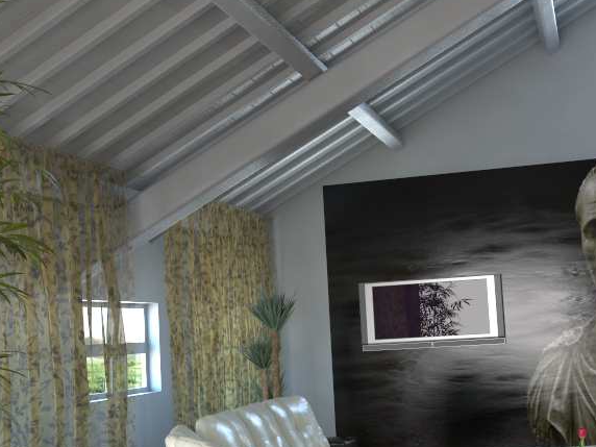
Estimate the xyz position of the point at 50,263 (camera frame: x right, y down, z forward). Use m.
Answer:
(-3.56, 0.58, 13.59)

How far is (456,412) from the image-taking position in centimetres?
834

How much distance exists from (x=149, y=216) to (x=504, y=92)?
4.51 m

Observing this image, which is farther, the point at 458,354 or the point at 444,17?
the point at 458,354

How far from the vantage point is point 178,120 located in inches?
294

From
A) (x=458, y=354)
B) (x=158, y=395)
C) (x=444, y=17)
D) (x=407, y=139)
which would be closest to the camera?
(x=444, y=17)

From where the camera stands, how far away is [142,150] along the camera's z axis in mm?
7605

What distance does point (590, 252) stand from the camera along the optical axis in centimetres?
812

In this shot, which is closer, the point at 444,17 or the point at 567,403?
the point at 444,17

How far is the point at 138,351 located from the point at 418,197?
11.0ft

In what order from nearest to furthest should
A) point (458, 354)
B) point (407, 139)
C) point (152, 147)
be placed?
point (152, 147)
point (458, 354)
point (407, 139)

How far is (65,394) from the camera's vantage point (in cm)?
1062

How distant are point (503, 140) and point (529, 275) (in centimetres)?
234

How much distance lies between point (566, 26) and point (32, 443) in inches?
330

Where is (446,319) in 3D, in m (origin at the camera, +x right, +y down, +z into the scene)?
(1.37, 0.88, 8.41)

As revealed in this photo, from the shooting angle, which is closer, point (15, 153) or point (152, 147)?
point (152, 147)

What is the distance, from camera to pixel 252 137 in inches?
296

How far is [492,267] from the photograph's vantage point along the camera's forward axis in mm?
8373

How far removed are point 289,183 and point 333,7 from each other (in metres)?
3.45

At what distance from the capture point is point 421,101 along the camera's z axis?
996 centimetres

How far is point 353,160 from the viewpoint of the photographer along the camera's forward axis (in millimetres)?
10659

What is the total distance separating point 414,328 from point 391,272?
1.89 feet

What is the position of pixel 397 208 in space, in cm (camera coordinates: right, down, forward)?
(94, -14, 872)
